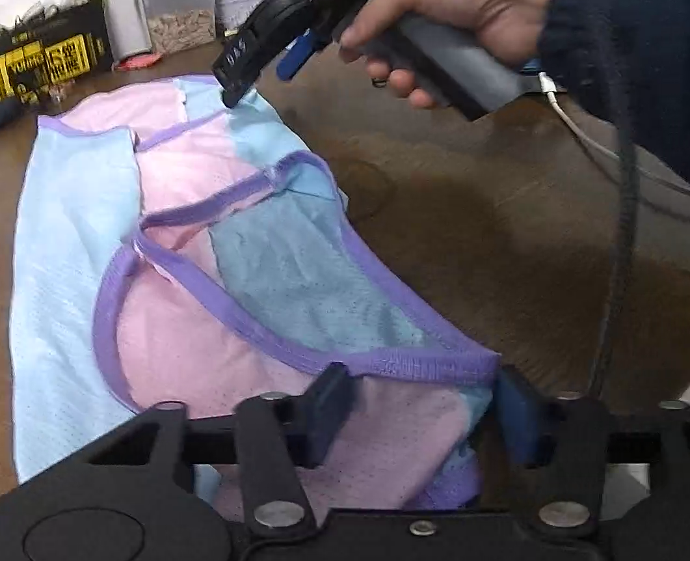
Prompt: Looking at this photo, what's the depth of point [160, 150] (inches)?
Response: 14

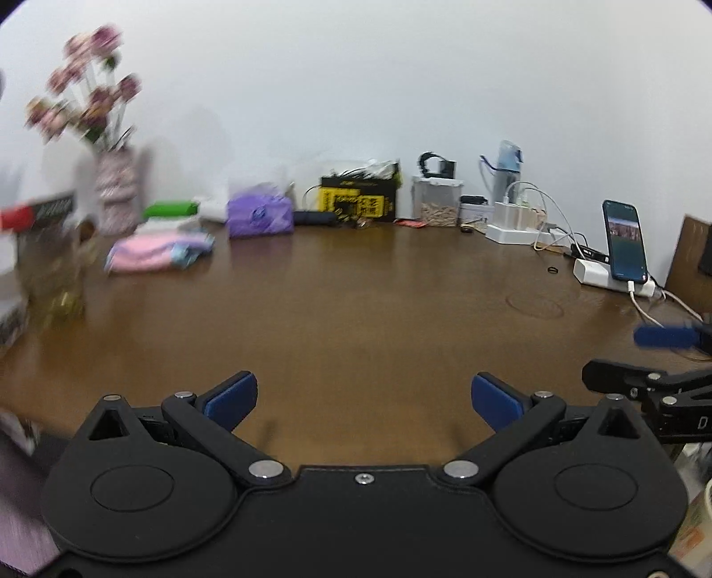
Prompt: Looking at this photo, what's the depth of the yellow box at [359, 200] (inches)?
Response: 32

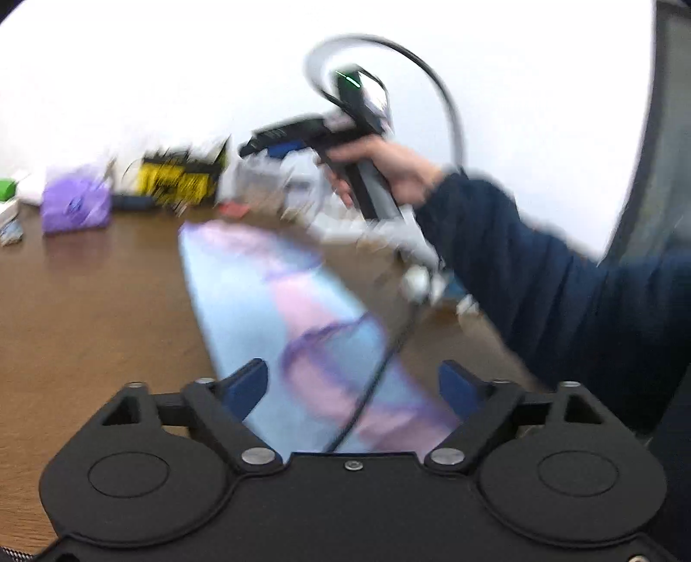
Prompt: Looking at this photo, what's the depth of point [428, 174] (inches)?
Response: 13

